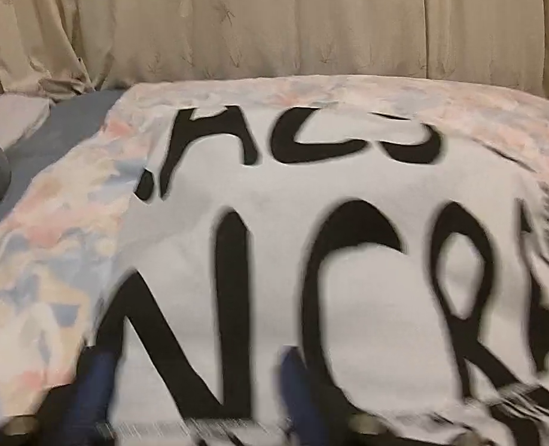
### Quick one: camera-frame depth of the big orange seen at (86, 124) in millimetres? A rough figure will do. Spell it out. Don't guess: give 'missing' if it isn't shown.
missing

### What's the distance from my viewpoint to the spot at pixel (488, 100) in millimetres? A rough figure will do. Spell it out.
Nine hundred forty-seven millimetres

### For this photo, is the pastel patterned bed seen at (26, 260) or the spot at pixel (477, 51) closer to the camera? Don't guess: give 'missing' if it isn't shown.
The pastel patterned bed seen at (26, 260)

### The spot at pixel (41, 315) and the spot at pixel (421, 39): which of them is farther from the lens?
The spot at pixel (421, 39)

